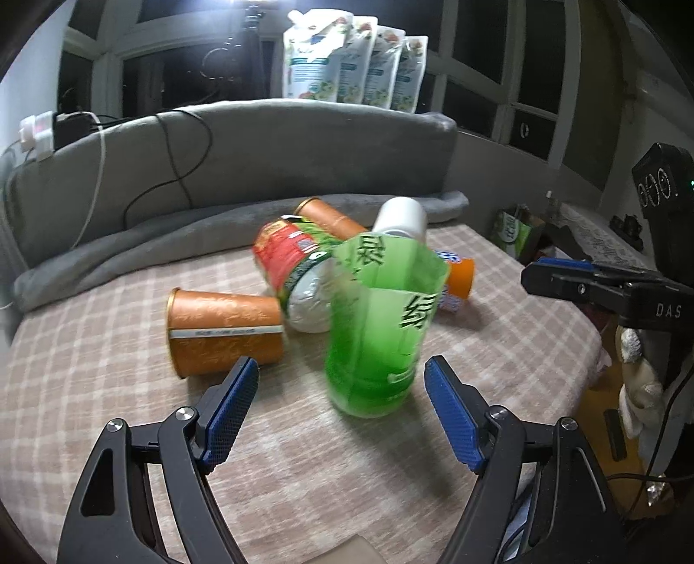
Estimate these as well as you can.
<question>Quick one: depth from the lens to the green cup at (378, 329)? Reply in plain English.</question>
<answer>It's 124 millimeters away.</answer>
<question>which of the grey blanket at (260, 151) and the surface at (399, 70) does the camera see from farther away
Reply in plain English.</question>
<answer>The surface at (399, 70), it's more distant.</answer>
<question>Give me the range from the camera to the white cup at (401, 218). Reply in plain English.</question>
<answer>Maybe 300 millimeters.</answer>
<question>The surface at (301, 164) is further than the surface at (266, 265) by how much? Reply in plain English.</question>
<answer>128 millimeters more distance.</answer>
